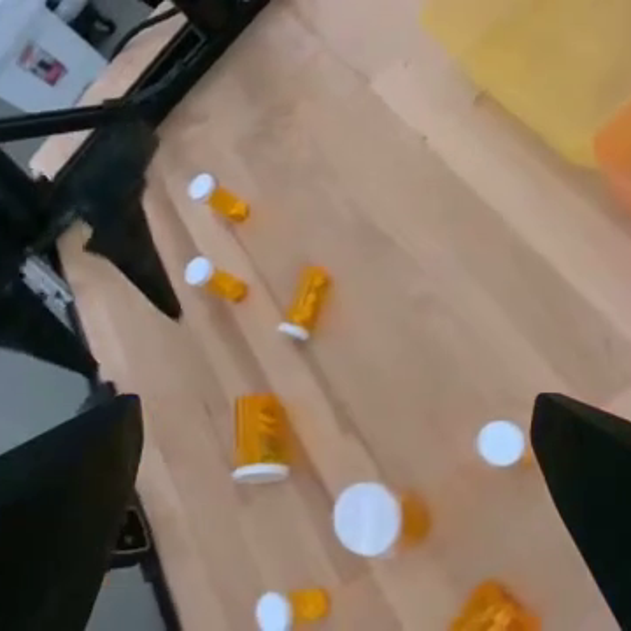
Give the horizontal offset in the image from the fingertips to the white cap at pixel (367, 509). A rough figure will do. Should be 4 centimeters to the right.
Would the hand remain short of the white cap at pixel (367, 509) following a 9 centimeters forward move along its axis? yes
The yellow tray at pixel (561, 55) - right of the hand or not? yes
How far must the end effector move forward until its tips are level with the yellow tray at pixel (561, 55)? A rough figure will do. It's 38 centimeters.
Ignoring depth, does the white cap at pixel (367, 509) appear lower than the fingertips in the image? Yes.
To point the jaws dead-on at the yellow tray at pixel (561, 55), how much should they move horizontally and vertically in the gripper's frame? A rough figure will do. You'd move 21 centimeters to the right and 9 centimeters up.
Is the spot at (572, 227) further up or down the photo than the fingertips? In the photo, the spot at (572, 227) appears further up.
